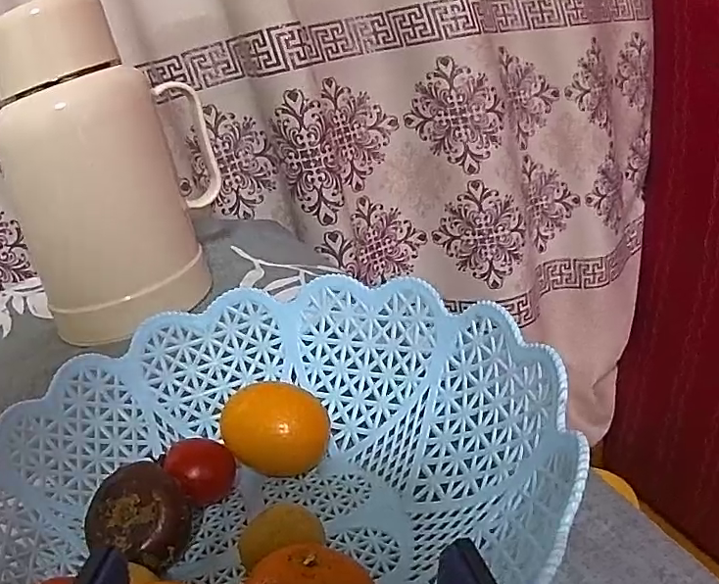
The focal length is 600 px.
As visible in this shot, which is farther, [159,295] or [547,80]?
[547,80]

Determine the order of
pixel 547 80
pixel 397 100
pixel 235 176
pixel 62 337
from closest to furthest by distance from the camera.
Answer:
1. pixel 62 337
2. pixel 235 176
3. pixel 397 100
4. pixel 547 80

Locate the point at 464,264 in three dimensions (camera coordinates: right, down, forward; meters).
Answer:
(0.141, -0.040, 0.805)

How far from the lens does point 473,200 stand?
2.504 ft

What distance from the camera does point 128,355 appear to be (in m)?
0.256

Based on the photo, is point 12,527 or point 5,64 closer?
point 12,527

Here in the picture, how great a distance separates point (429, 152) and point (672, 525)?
817mm

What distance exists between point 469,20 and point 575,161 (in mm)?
272

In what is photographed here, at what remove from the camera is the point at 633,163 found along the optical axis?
92.8 centimetres

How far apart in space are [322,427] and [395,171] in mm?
585

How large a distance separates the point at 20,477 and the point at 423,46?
0.651 meters

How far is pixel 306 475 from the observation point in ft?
0.759

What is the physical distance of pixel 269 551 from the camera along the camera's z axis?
0.559 ft

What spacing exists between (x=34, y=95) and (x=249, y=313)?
0.224 metres

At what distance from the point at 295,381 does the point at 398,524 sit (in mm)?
87

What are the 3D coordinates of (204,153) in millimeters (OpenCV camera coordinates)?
(-115, -108, 441)

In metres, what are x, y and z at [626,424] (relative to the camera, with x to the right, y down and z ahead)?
(0.526, 0.237, 1.076)

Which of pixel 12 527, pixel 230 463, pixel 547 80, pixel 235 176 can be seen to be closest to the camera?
pixel 12 527

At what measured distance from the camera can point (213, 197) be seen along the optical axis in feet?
1.487

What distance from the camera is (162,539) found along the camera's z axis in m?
0.184

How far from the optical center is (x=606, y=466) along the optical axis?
44.47 inches

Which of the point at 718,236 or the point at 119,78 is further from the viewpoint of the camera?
the point at 718,236

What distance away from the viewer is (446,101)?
714 mm
